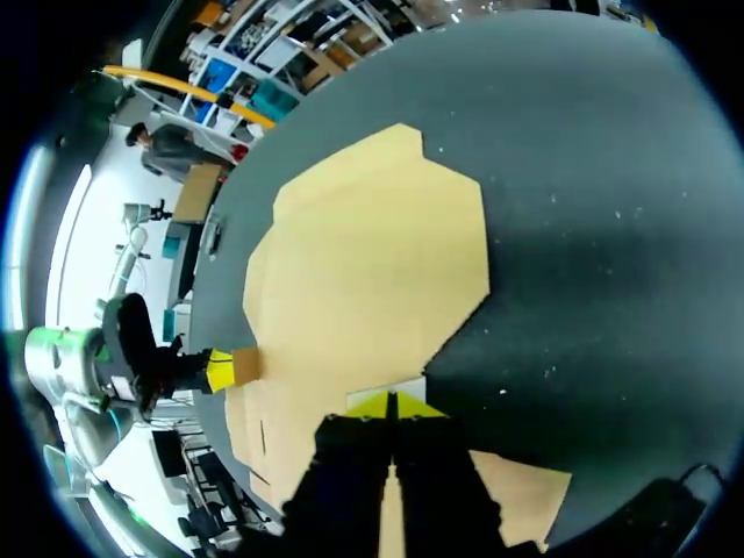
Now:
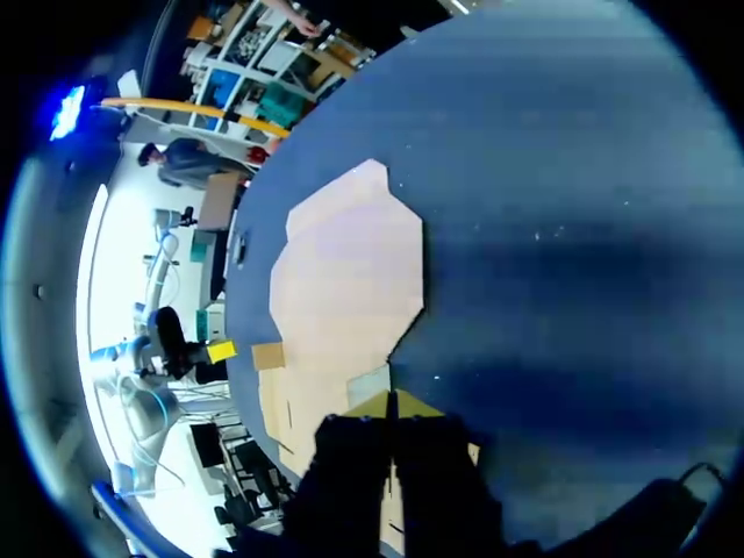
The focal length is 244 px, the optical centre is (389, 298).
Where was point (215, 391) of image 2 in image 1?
[178, 396]
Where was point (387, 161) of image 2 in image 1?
[421, 126]
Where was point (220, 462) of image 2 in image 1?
[182, 472]
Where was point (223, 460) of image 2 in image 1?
[186, 471]
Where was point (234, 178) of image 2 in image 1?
[215, 172]
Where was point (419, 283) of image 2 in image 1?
[482, 260]
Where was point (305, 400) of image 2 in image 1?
[286, 419]
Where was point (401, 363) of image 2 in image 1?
[447, 374]
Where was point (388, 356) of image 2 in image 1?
[426, 365]
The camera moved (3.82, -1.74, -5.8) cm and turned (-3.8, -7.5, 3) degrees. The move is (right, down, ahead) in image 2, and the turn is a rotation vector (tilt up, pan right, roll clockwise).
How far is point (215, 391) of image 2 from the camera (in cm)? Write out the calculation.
In image 1: (178, 396)
Lens distortion: too large to triangulate
Depth ≈ 147.1 cm
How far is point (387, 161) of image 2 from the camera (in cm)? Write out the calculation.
In image 1: (421, 126)
Lens distortion: too large to triangulate
Depth ≈ 19.6 cm
